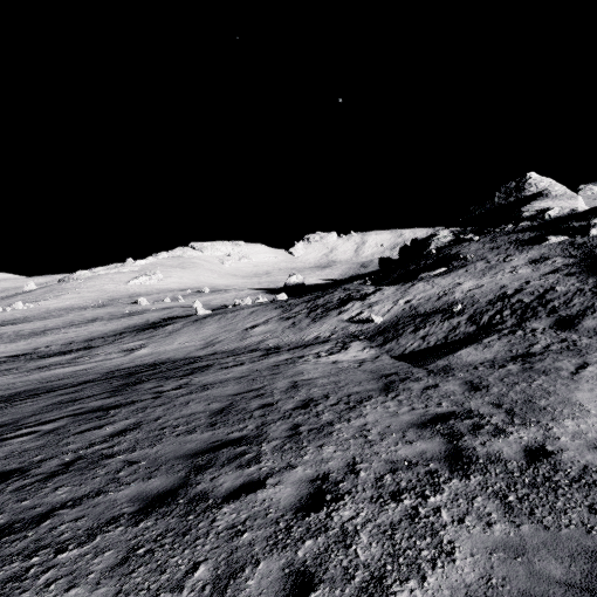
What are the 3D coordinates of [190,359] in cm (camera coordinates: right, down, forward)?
(-556, 327, 1985)

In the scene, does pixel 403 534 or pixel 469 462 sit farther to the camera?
pixel 469 462

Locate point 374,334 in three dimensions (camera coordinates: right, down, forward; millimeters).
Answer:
(4221, 2035, 20347)

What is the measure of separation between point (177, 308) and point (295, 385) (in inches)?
2134

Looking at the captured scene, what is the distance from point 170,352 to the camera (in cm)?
2343

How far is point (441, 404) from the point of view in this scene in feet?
25.3

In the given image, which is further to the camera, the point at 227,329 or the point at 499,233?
the point at 499,233

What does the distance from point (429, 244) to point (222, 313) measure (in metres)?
33.3

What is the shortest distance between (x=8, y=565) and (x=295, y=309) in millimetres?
26188

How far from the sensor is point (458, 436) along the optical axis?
5.95 metres

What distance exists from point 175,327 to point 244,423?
2762 centimetres

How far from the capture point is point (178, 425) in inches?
335

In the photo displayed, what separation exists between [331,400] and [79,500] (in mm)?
5173

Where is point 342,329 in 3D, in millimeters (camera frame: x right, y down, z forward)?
(2714, 1947, 22415)

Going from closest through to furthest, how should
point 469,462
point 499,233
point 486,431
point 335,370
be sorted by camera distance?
point 469,462, point 486,431, point 335,370, point 499,233

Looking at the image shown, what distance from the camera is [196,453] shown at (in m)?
6.59

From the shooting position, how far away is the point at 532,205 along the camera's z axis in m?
49.7

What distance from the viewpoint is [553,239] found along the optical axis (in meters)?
34.3

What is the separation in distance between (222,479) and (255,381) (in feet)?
22.6

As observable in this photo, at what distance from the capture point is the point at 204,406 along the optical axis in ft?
32.2

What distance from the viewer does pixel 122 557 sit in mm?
3907

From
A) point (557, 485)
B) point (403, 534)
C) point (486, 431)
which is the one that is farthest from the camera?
point (486, 431)

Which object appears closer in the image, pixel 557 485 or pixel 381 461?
pixel 557 485
